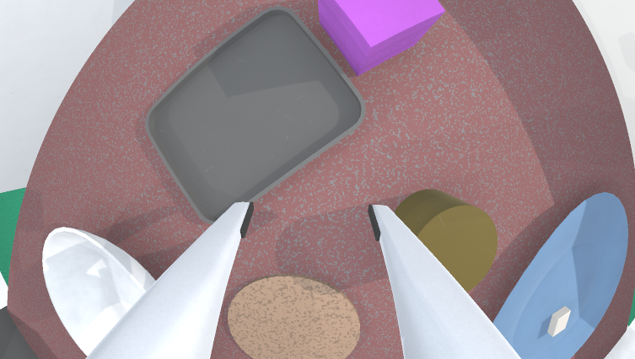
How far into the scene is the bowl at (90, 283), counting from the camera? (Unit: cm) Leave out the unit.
16.6
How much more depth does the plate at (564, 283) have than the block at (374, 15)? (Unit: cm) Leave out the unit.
6.2
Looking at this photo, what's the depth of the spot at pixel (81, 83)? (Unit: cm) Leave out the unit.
14.9
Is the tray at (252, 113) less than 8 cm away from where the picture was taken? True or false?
False.
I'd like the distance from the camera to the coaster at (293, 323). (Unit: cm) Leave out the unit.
16.4
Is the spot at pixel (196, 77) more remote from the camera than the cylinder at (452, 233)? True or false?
True.
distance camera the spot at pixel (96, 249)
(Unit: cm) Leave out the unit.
15.5
